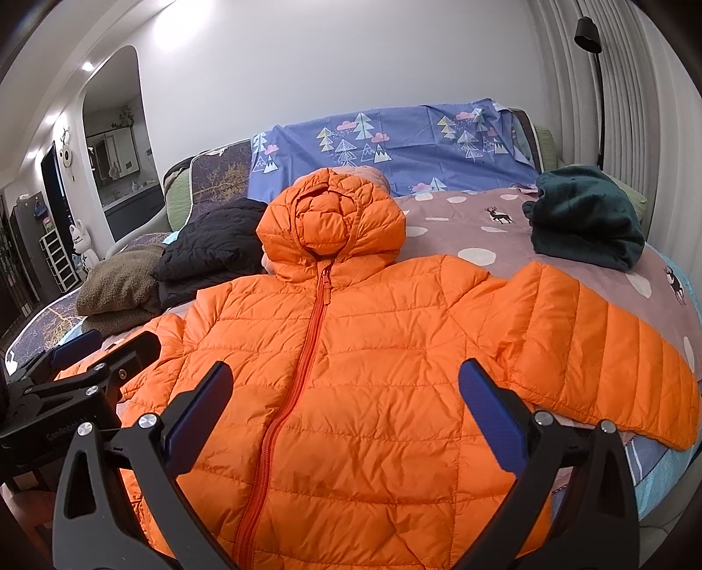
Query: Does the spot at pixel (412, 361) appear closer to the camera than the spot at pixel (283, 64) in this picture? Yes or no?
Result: yes
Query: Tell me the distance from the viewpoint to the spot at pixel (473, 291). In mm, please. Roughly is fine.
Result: around 297 mm
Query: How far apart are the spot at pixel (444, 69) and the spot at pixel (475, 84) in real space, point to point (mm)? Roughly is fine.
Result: around 188 mm
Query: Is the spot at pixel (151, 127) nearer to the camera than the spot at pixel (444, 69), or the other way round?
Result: the spot at pixel (444, 69)
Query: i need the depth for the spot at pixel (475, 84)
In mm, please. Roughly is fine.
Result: around 1021 mm
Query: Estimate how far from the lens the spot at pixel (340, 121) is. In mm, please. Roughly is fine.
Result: around 1152 mm
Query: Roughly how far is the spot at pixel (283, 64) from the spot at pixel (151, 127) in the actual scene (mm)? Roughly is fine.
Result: around 1166 mm
